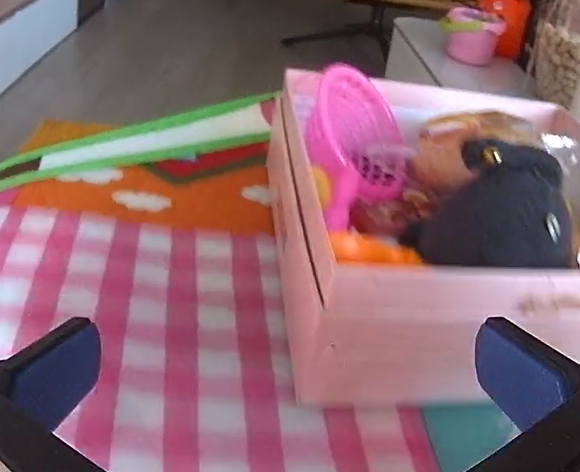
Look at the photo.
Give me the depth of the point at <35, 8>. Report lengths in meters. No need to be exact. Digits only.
1.77

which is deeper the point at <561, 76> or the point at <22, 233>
point at <561, 76>

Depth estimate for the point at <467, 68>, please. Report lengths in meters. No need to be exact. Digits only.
1.10

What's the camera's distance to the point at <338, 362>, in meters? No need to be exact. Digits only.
0.23

